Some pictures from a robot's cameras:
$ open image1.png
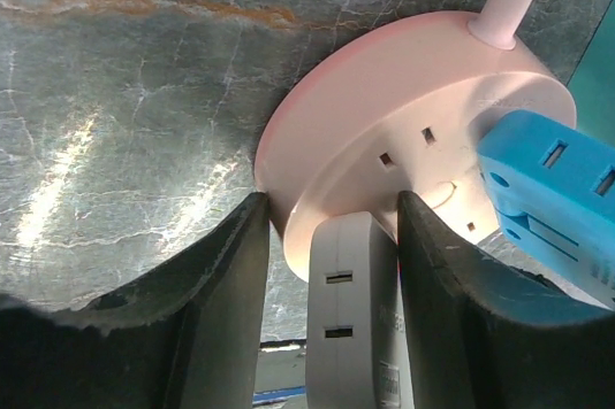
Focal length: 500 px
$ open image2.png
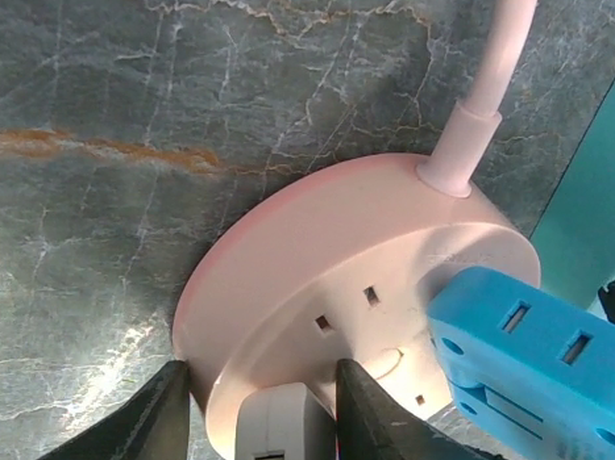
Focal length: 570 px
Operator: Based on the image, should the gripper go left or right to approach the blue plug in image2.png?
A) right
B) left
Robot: A
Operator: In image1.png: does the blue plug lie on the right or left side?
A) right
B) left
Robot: A
